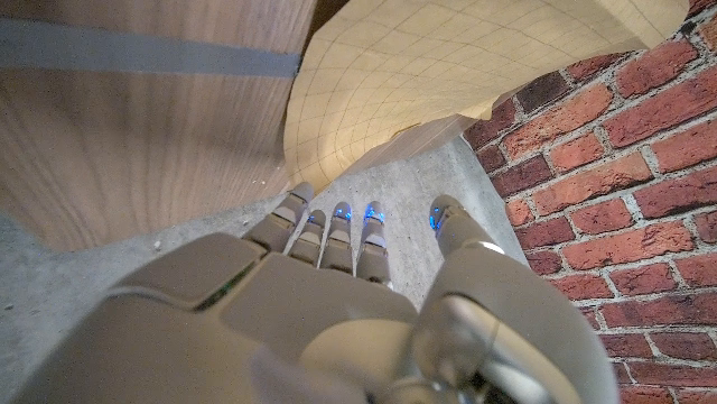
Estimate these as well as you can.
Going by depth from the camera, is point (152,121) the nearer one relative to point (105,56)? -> nope
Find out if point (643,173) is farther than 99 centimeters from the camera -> nope
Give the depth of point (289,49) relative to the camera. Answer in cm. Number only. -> 14.0
